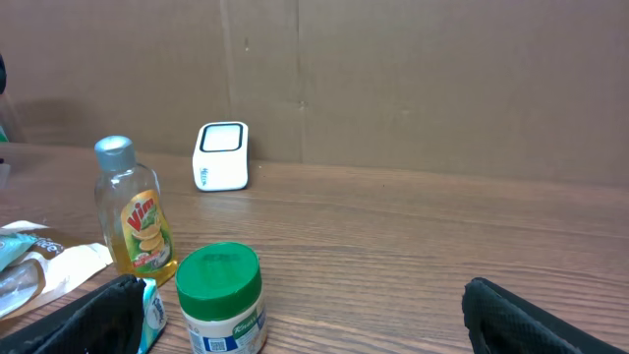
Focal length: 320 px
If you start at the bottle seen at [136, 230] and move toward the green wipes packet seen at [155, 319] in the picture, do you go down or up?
down
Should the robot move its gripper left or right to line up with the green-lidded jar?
left
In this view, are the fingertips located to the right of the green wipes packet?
Yes.
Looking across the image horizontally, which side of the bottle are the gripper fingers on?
right
